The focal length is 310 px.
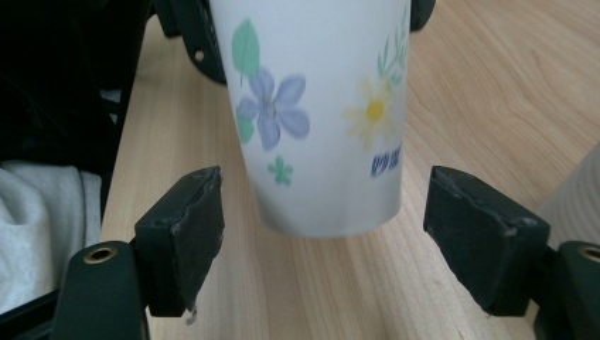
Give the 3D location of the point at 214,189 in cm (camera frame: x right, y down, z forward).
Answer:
(-2.5, 0.6, 8.9)

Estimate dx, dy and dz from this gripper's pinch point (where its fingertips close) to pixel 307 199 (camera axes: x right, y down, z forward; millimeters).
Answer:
(-6, 2, -24)

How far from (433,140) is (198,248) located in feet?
0.590

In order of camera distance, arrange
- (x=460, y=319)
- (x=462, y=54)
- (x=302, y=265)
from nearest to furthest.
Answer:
(x=460, y=319) < (x=302, y=265) < (x=462, y=54)

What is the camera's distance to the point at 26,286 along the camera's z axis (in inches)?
7.50

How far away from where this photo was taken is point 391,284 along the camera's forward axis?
0.534 ft

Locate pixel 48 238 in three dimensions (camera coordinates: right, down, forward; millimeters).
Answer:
(-178, 49, 217)

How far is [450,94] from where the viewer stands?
229mm

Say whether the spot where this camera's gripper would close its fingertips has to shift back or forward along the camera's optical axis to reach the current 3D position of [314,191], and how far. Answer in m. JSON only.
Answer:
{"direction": "back", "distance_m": 0.025}

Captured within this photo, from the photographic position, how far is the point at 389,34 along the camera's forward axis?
0.079 meters

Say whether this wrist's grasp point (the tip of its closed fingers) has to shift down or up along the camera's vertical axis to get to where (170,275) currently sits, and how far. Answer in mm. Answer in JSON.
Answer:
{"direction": "down", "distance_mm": 16}

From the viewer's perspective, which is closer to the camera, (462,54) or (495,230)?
(495,230)

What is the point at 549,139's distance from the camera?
192 millimetres

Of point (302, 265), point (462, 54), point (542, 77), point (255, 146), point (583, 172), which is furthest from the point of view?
point (462, 54)

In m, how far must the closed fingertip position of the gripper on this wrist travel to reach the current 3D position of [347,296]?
0.082

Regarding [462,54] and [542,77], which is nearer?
[542,77]

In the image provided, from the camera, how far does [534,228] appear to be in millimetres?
62

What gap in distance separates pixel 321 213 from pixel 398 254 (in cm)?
10.1

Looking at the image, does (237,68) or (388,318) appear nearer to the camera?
(237,68)

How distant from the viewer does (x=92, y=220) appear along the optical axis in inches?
10.69

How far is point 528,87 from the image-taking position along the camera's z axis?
0.218 m

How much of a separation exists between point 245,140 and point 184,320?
135 millimetres

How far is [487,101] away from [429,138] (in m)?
0.053

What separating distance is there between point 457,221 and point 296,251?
11.8cm

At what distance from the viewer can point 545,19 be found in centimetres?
25.5

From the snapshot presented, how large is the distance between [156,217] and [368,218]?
5.8 centimetres

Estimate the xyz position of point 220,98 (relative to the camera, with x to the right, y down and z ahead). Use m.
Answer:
(-0.073, -0.066, 0.284)
